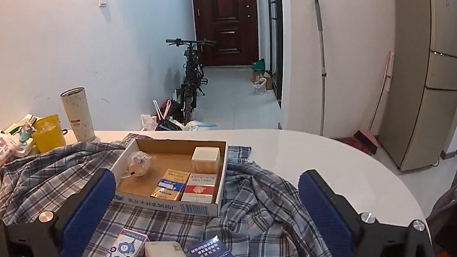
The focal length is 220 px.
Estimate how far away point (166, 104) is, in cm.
188.6
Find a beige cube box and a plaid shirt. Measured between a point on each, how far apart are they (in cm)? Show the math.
Beige cube box: pixel (205, 157), depth ≈ 42.6 cm
Plaid shirt: pixel (263, 223), depth ≈ 30.7 cm
Gap in the image plane ≈ 12.9 cm
Depth gap = 42.6 − 30.7 = 11.9 cm
Straight-line distance = √(gap in the image plane² + depth gap²) = √(12.9² + 11.9²) = 17.6 cm
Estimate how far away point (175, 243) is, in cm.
28.1
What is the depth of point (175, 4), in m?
2.852
